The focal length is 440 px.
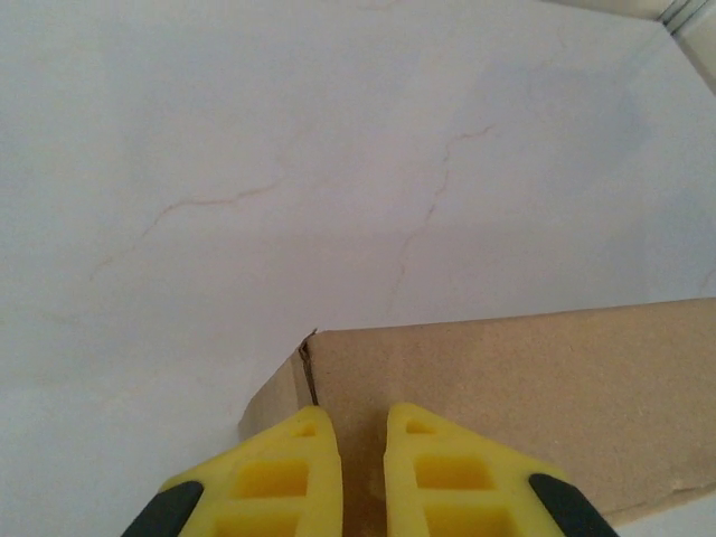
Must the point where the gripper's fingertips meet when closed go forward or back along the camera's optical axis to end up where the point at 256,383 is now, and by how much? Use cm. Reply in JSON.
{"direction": "forward", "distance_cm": 15.1}

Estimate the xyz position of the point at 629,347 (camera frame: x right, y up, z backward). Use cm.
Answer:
(7.7, -2.3, -12.4)

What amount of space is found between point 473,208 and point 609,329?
0.243m

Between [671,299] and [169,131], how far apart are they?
43.1 cm

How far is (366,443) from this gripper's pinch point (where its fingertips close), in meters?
0.008

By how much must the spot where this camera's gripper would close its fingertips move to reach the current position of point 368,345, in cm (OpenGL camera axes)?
(0.1, 1.8, -0.2)

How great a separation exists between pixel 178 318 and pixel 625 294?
13.72 inches

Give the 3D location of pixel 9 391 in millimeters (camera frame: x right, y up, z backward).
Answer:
(-166, -59, -207)

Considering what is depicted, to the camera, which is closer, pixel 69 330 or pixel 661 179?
pixel 69 330

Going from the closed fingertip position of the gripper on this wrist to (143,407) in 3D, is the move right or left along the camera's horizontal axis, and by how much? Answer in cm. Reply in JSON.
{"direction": "left", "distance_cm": 11.1}

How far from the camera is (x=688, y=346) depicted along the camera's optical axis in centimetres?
13.4

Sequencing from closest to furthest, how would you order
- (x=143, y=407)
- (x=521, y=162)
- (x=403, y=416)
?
(x=403, y=416)
(x=143, y=407)
(x=521, y=162)

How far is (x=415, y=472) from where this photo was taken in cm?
6.8

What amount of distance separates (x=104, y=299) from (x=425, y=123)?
28.4 centimetres

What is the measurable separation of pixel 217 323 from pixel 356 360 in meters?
0.179

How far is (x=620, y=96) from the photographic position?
0.514m

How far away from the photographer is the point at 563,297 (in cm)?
34.4

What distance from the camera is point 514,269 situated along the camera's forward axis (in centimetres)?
34.2

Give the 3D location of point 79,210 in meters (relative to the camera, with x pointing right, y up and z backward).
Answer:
(-0.164, 0.033, -0.256)

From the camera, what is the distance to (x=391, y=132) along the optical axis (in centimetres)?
36.5

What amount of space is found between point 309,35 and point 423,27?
5.23 inches

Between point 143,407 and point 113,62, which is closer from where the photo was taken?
point 143,407

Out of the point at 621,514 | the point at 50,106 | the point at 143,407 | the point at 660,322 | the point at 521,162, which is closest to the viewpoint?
the point at 621,514

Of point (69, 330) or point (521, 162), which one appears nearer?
point (69, 330)

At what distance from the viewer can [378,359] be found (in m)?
0.095

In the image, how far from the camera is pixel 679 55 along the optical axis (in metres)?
0.619

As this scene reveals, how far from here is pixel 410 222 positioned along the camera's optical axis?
32.9 cm
